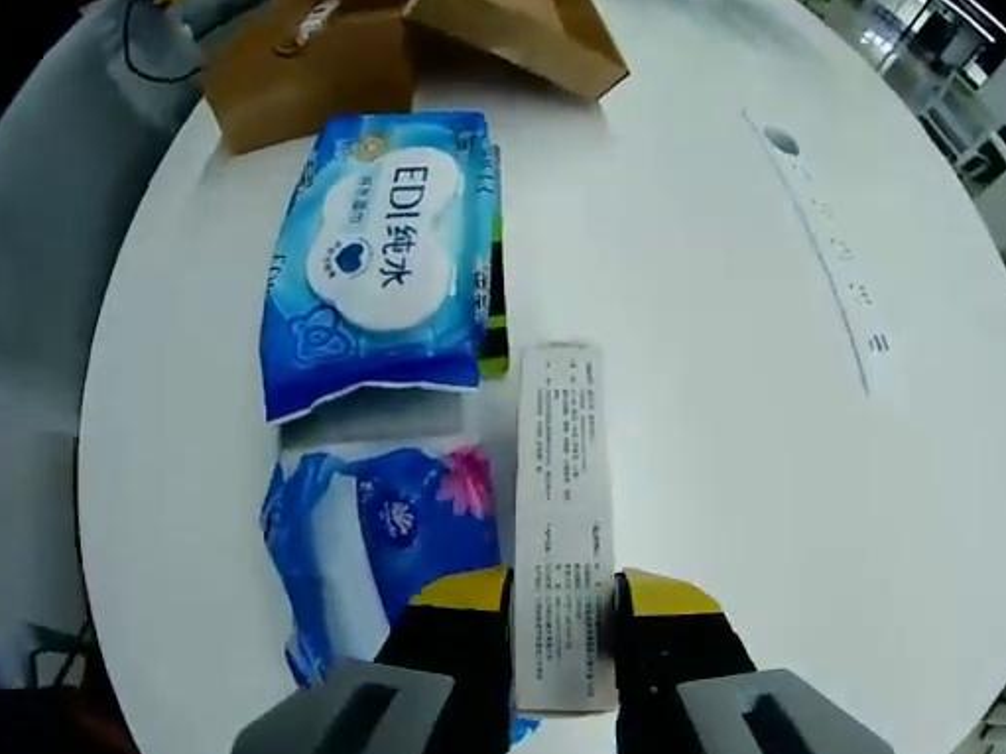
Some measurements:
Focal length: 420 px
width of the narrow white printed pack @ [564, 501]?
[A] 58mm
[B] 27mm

[B]

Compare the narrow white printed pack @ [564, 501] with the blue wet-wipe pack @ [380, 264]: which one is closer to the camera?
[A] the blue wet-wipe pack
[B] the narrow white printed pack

[B]

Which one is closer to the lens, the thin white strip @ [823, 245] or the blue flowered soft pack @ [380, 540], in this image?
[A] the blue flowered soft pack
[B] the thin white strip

[A]

